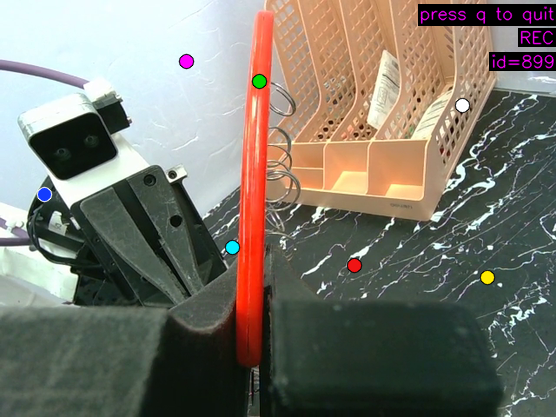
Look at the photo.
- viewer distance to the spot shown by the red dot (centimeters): 46.6
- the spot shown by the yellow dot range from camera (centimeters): 36.3
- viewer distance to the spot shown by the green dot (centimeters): 9.3
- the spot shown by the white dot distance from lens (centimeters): 49.0
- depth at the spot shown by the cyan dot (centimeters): 63.9
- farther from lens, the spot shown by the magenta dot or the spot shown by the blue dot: spot shown by the magenta dot
